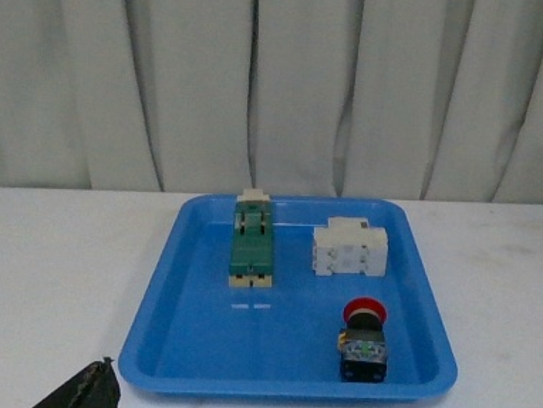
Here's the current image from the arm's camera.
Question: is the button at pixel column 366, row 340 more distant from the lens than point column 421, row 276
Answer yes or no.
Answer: No.

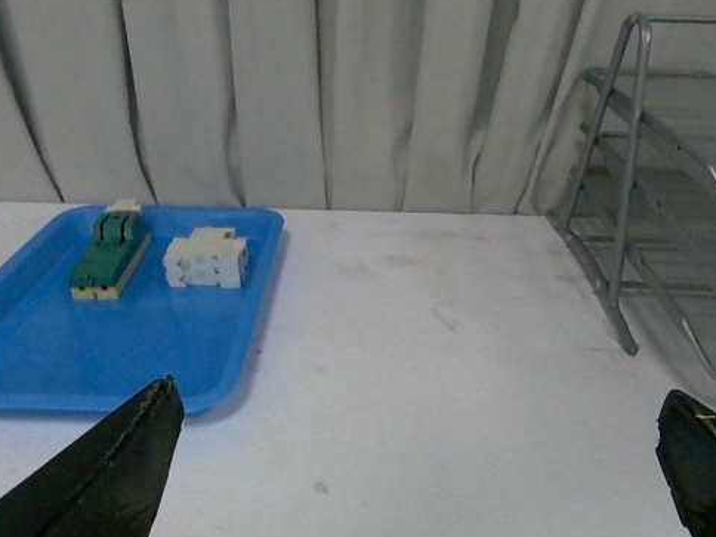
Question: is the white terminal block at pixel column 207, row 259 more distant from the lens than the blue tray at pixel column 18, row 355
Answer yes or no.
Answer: Yes.

